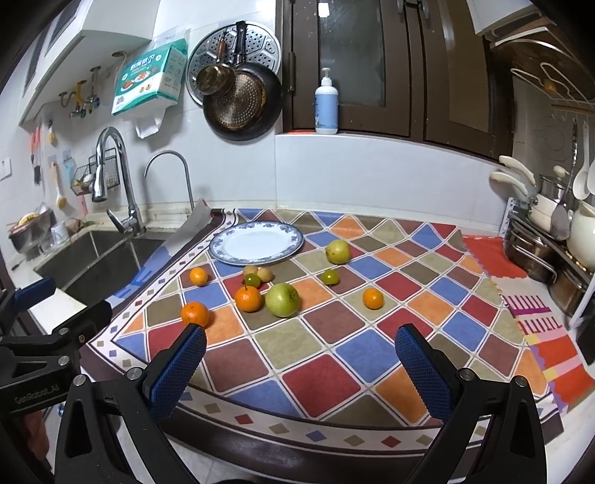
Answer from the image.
Question: Between the spot at x=362, y=88 and the spot at x=281, y=59, which is at greater depth?
A: the spot at x=281, y=59 B: the spot at x=362, y=88
Answer: B

Question: Work out how far the spot at x=281, y=59 is from the spot at x=362, y=88.
A: 24 centimetres B: 45 centimetres
Answer: A

Question: closer to camera: the spot at x=359, y=155 or the spot at x=394, y=391?
A: the spot at x=359, y=155 B: the spot at x=394, y=391
Answer: B

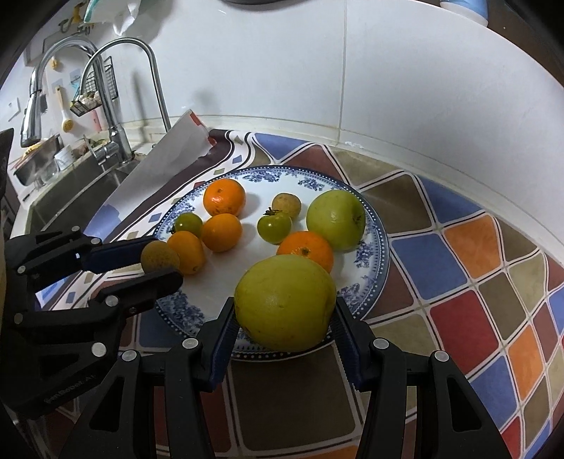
Question: Between the spot at x=303, y=296 and the spot at x=209, y=387, which is at greater depth?
A: the spot at x=209, y=387 B: the spot at x=303, y=296
Answer: B

Question: Work out how far the spot at x=452, y=282 is from the spot at x=303, y=296.
A: 16 centimetres B: 12 centimetres
Answer: A

Question: closer to camera: the spot at x=452, y=282 or the spot at x=264, y=186?
A: the spot at x=452, y=282 B: the spot at x=264, y=186
Answer: A

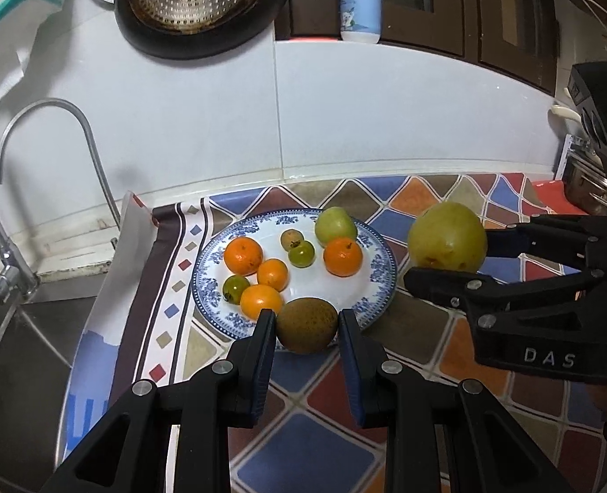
Question: Between the spot at x=344, y=339 and the spot at x=378, y=168, which is at greater depth?
A: the spot at x=344, y=339 B: the spot at x=378, y=168
Answer: B

Question: Work out how far the spot at x=299, y=324 is from the spot at x=283, y=424.
A: 52 centimetres B: 24 centimetres C: 11 centimetres
Answer: C

Question: closer to camera: the spot at x=217, y=80 or the spot at x=299, y=324?
A: the spot at x=299, y=324 B: the spot at x=217, y=80
Answer: A

